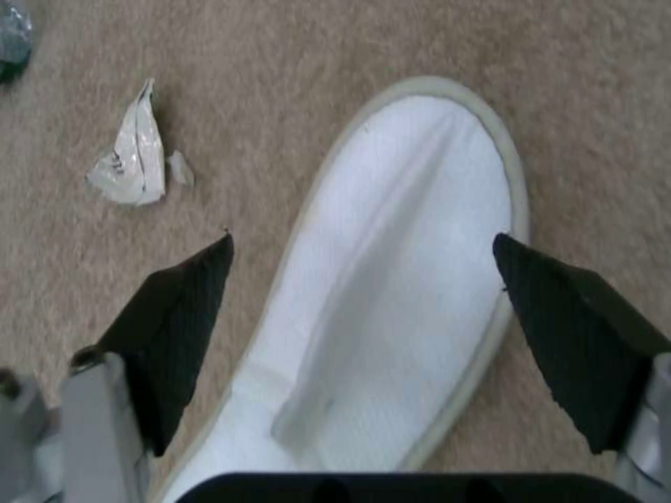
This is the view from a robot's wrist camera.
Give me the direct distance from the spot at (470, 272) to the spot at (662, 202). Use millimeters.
84 millimeters.
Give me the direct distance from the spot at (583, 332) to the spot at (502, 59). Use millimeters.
134 millimeters.
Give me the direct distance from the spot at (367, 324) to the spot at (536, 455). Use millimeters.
83 millimeters.
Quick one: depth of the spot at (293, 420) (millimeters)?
159 millimeters.
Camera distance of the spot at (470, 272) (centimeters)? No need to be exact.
14 centimeters.
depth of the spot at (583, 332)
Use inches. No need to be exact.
3 inches.
